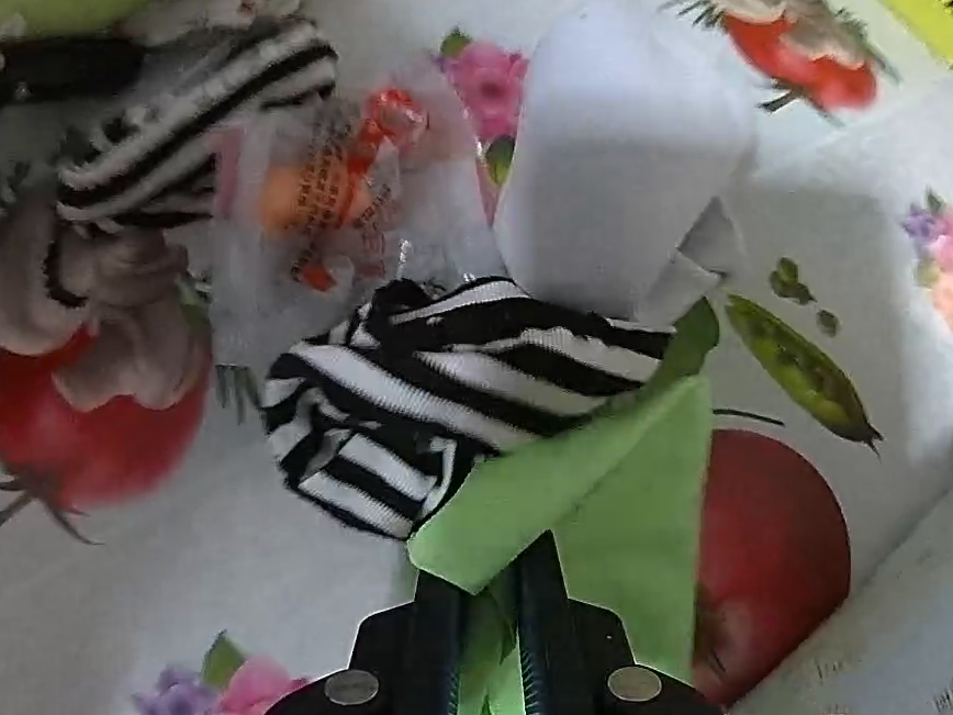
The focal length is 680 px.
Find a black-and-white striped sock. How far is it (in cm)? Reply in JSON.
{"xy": [387, 408], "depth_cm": 11.4}
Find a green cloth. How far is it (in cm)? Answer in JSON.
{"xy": [613, 487], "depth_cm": 12.8}
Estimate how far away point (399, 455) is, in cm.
12.5
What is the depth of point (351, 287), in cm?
13.9
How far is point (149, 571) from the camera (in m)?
0.136
